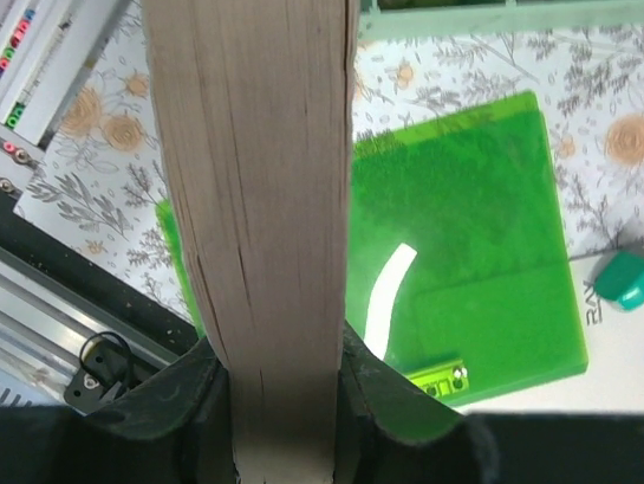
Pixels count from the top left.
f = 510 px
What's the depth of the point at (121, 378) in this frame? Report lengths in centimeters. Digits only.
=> 43.2
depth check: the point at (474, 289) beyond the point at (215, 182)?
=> Yes
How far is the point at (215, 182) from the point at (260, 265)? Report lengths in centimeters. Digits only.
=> 1.6
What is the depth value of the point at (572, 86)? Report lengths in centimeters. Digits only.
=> 41.1
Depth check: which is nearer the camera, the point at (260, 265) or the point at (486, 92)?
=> point at (260, 265)
